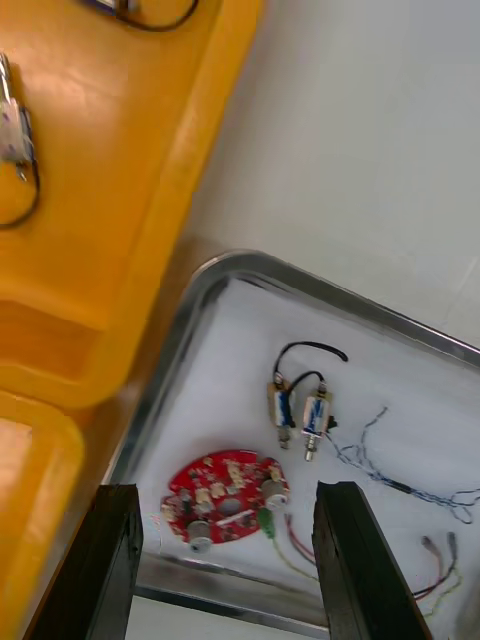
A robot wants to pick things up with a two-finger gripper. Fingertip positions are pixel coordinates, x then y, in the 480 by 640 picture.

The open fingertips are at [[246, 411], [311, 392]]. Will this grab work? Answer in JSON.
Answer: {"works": true}

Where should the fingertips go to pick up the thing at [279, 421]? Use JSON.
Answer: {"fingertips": [[253, 417], [306, 408]]}

